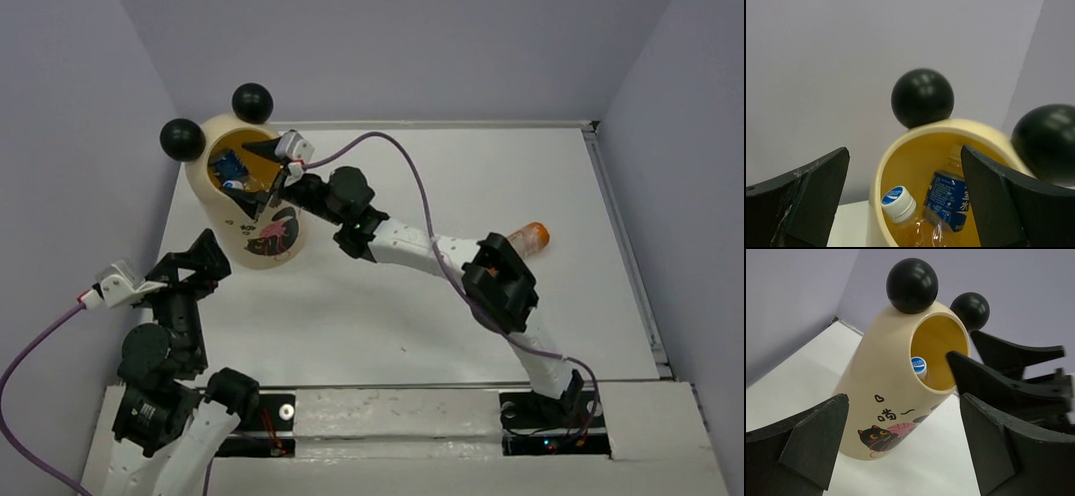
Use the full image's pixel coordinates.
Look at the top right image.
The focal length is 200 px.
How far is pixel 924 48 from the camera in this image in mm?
430

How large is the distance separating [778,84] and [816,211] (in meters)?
0.35

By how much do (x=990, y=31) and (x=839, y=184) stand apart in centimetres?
48.1

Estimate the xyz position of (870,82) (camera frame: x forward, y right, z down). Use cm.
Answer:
(42.2, -8.5, -8.9)

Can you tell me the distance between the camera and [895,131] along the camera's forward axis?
49.9cm

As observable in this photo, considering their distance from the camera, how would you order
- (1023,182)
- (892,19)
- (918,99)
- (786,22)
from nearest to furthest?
(1023,182)
(918,99)
(786,22)
(892,19)

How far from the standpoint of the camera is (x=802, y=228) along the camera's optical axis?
0.285 ft

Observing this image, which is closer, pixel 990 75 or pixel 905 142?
pixel 905 142

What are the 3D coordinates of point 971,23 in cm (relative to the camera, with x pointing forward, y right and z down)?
(44.1, 13.0, -22.3)

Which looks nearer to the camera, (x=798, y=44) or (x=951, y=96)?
(x=951, y=96)

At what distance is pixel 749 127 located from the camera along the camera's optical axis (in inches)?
14.94

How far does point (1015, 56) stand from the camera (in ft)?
1.72

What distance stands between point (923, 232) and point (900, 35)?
13.61 inches

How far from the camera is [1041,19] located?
0.49 metres

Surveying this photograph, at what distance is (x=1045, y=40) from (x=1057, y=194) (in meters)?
0.56

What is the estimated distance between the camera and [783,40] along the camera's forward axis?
33.7 centimetres

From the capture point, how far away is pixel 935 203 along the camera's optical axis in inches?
10.15
